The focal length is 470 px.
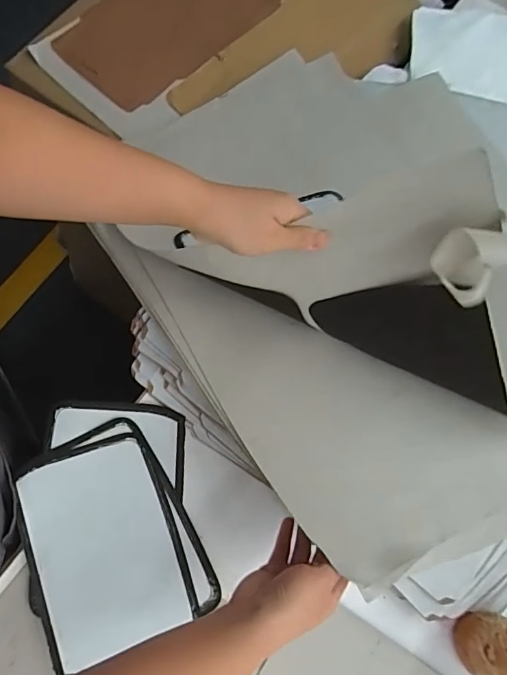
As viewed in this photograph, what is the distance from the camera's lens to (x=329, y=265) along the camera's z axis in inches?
16.82

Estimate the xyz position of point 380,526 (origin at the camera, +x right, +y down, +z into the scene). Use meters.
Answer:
(0.105, 0.172, 0.431)

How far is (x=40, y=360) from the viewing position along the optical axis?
3.928 feet

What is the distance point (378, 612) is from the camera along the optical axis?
1.626 feet

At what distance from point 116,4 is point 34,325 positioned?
0.78m

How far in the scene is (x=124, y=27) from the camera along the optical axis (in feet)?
2.34

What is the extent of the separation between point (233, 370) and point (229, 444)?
84 mm

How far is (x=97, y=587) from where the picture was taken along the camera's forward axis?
1.437 feet

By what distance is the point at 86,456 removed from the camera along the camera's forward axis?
0.48 meters

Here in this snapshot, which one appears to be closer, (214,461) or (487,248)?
(487,248)

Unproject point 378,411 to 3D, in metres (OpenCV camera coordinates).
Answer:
(0.114, 0.078, 0.492)

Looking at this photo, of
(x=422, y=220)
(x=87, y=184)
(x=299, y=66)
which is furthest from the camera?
(x=299, y=66)

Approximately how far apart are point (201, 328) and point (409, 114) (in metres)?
0.42

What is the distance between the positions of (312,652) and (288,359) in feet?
0.98

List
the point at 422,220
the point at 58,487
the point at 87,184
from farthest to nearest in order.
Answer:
the point at 58,487
the point at 422,220
the point at 87,184

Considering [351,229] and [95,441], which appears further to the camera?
[95,441]

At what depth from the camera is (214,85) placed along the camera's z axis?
2.396 feet

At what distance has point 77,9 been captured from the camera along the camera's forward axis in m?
0.70

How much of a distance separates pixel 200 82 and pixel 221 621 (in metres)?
0.70

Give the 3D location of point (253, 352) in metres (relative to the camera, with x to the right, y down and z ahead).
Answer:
(-0.008, 0.021, 0.505)

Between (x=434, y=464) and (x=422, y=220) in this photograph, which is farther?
(x=434, y=464)

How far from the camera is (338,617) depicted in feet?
1.58

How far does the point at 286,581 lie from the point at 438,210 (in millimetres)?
300
